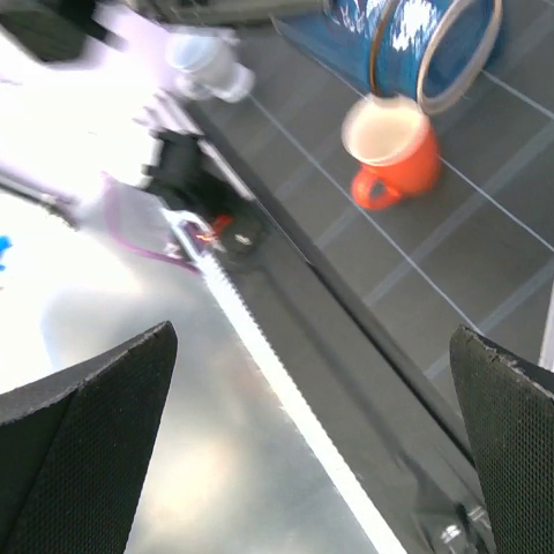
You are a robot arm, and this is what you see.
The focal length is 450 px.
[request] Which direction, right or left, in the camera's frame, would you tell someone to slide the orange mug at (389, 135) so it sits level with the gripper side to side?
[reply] left
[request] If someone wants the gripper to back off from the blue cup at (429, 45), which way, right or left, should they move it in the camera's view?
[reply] left
